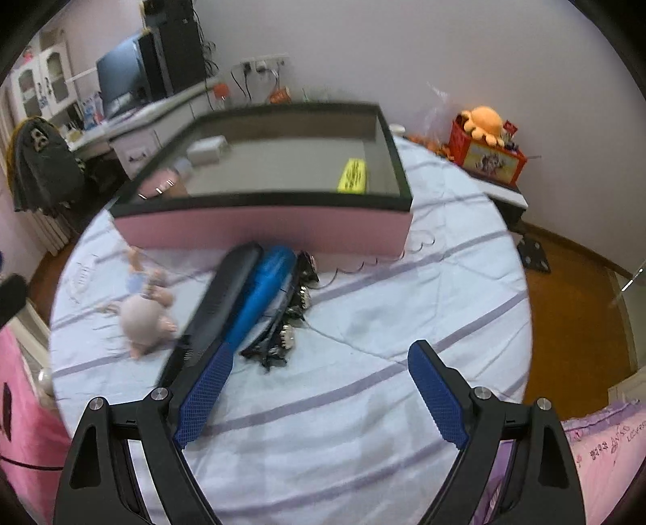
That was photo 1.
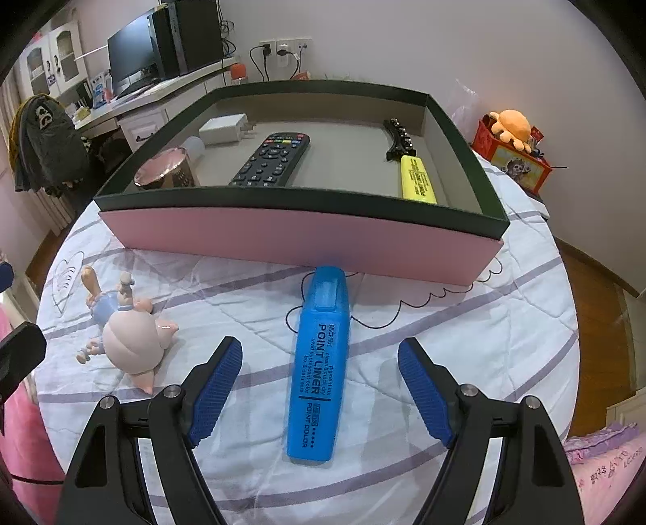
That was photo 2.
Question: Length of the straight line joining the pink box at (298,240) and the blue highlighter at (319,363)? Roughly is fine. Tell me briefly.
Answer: Straight line: 7 cm.

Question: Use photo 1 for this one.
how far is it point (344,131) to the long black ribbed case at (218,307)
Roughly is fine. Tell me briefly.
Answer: Roughly 30 cm.

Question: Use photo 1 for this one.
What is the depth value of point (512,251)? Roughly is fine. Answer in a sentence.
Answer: Point (512,251) sits about 20 cm away.

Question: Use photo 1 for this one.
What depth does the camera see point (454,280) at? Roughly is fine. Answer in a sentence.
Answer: The camera is 18 cm from point (454,280).

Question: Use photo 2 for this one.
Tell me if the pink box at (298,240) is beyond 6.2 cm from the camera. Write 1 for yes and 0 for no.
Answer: 1

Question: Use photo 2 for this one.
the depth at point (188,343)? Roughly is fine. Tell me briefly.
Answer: Roughly 13 cm from the viewpoint.

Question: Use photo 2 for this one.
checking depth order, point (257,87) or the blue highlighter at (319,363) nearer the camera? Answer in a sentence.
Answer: It's the blue highlighter at (319,363).

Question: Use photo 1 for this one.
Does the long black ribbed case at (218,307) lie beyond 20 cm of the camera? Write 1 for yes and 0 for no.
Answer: 0

